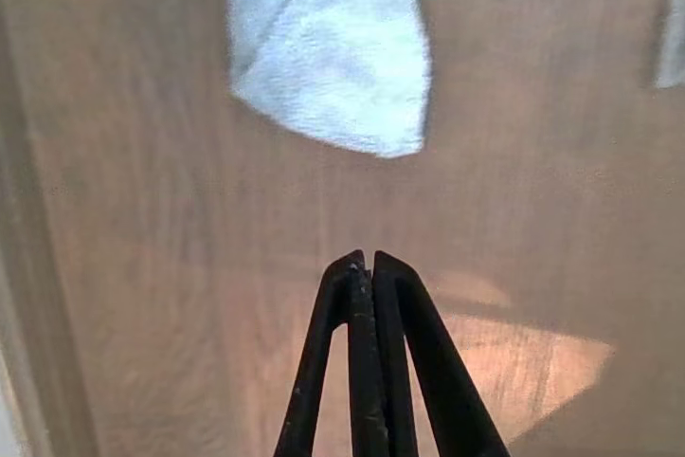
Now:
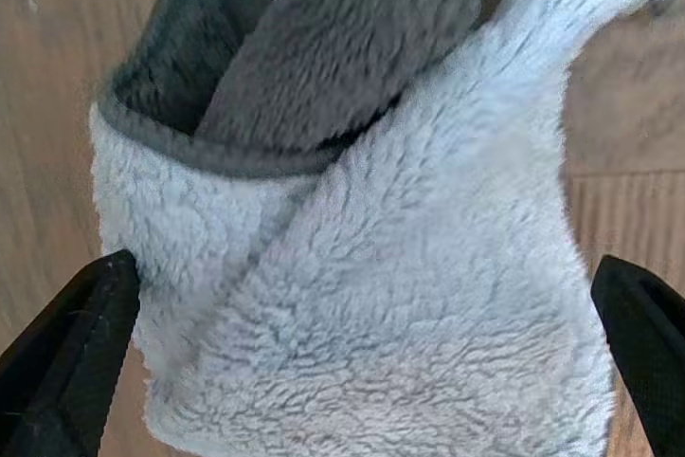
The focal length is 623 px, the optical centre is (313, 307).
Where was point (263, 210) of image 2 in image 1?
out of view
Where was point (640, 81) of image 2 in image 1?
out of view
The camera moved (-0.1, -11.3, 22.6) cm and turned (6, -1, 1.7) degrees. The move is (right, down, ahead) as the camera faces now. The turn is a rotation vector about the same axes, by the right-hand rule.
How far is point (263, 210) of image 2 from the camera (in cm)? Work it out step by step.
Same point in image 1: out of view, so can't triangulate
Depth by eye ≈ 10.3 cm
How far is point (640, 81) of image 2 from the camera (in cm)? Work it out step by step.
Same point in image 1: out of view, so can't triangulate
Depth by eye ≈ 13.8 cm
